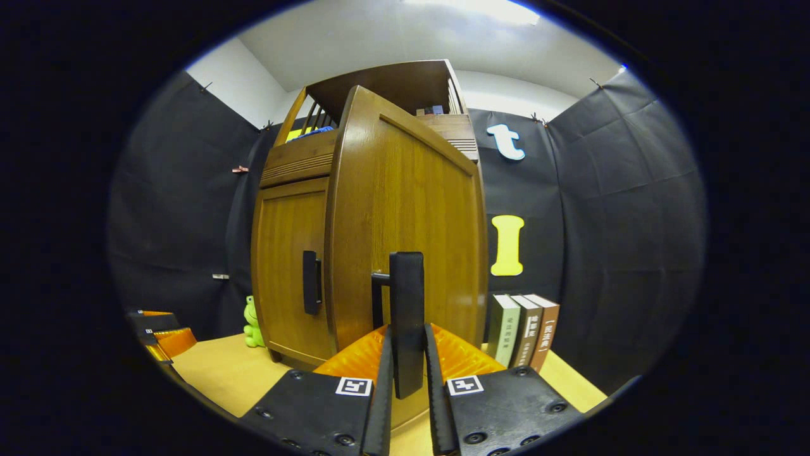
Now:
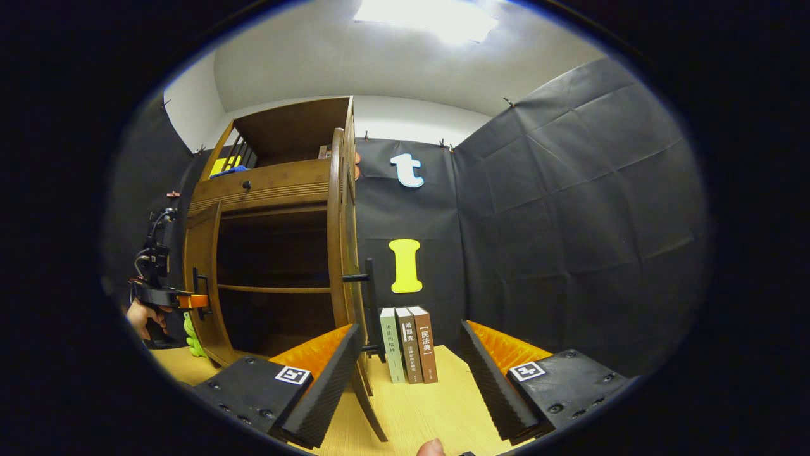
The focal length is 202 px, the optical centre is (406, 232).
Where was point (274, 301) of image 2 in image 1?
hidden
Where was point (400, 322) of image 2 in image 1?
[527, 314]
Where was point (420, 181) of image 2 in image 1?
[521, 154]
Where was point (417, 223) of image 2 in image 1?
[521, 198]
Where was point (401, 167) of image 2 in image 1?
[499, 138]
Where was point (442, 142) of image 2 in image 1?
[534, 115]
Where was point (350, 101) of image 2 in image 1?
[447, 64]
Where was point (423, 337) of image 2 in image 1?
[545, 333]
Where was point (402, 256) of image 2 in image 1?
[505, 234]
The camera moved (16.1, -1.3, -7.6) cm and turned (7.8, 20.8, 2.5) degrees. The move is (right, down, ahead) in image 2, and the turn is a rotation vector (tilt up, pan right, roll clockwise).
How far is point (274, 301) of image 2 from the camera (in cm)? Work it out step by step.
In image 1: hidden, so can't triangulate
Depth by eye: about 67.2 cm
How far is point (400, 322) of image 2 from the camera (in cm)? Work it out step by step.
In image 1: (527, 314)
Lens distortion: too large to triangulate
Depth by eye: about 49.0 cm
